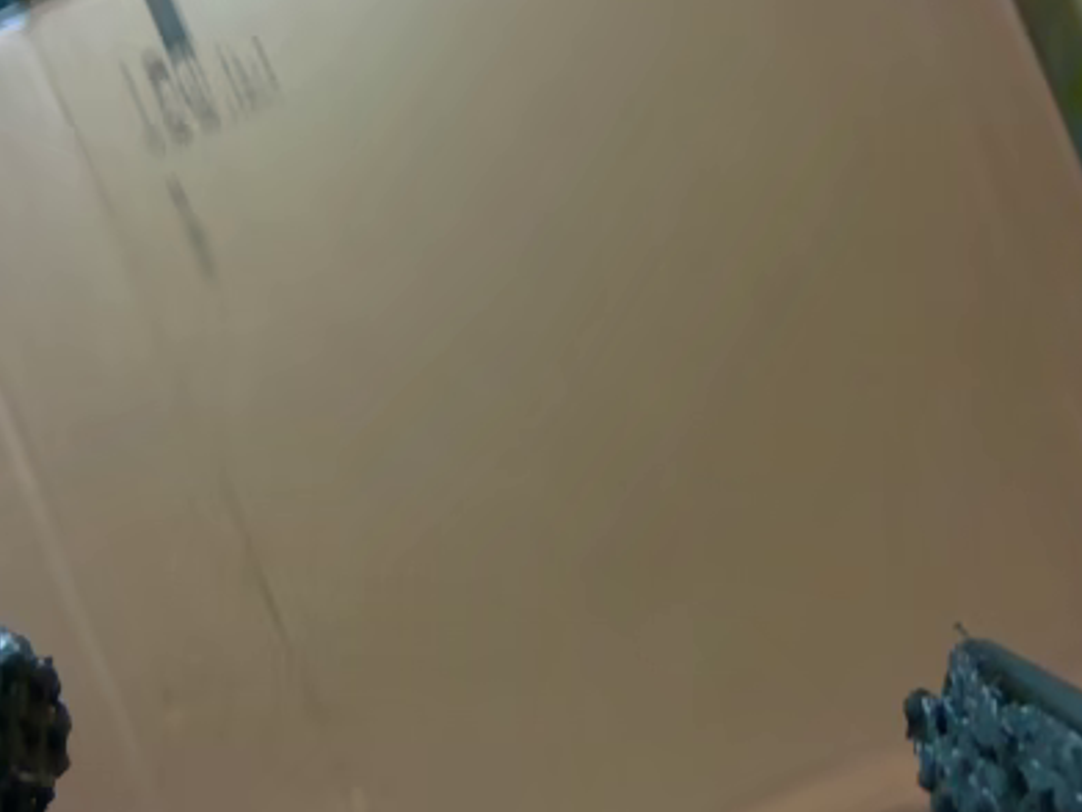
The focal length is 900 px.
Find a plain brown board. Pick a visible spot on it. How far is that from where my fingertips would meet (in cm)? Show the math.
Where the fingertips would meet: pixel (506, 681), depth ≈ 9.5 cm
Plain brown board: pixel (636, 288), depth ≈ 66.2 cm
Forward = object depth - fingertip depth = 66.2 - 9.5 = 56.7 cm
Right of the fingertips ≈ 9.5 cm
Down from the fingertips ≈ -8.2 cm
Straight-line distance = sqrt(forward^2 + right^2 + down^2) = sqrt(56.7^2 + 9.5^2 + (-8.2)^2) = 58.1 cm
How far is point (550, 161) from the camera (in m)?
0.665
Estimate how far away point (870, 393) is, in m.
0.655
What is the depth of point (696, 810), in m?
0.650
